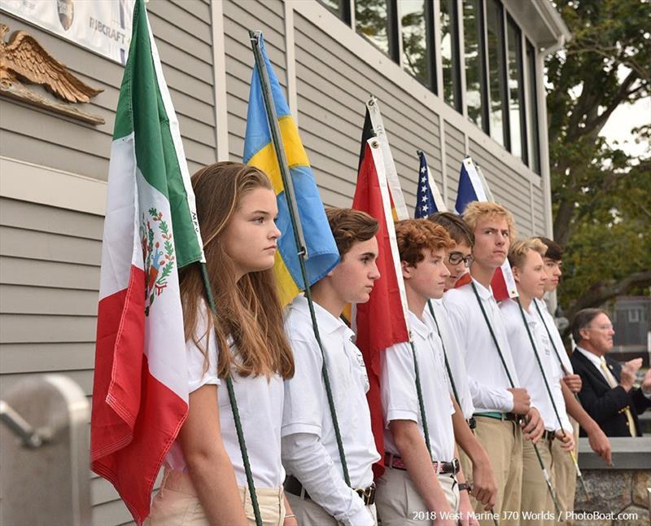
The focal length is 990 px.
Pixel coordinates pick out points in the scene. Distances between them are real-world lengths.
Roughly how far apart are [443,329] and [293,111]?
2644mm

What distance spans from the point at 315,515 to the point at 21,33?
2.24 metres

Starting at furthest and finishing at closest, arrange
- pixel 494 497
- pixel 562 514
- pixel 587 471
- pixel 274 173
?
pixel 587 471 → pixel 562 514 → pixel 494 497 → pixel 274 173

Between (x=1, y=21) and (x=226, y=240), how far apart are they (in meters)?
1.67

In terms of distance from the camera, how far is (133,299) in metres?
2.68

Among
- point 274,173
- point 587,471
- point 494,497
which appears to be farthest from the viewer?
point 587,471

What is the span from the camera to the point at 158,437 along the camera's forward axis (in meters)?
2.56

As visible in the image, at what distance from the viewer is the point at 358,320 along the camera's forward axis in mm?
4359

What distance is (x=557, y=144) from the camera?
24.7 m

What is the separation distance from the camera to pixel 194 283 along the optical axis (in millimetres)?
2877

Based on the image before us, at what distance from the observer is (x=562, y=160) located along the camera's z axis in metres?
25.0

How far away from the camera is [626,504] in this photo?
24.2 feet

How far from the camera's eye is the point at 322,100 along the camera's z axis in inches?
301

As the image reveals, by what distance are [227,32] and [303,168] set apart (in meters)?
2.67

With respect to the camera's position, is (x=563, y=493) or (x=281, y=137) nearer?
(x=281, y=137)

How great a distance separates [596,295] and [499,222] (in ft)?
69.3

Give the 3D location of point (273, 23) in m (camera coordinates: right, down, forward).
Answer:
(-0.36, -1.65, 6.80)

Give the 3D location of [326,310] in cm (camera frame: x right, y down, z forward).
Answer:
(0, 18, 365)

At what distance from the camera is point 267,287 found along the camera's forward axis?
10.2 feet

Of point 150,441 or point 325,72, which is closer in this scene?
point 150,441

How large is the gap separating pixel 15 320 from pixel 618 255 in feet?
83.8

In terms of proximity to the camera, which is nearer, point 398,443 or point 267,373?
point 267,373

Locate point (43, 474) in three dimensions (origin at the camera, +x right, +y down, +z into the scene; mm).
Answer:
(-295, 221, 1036)
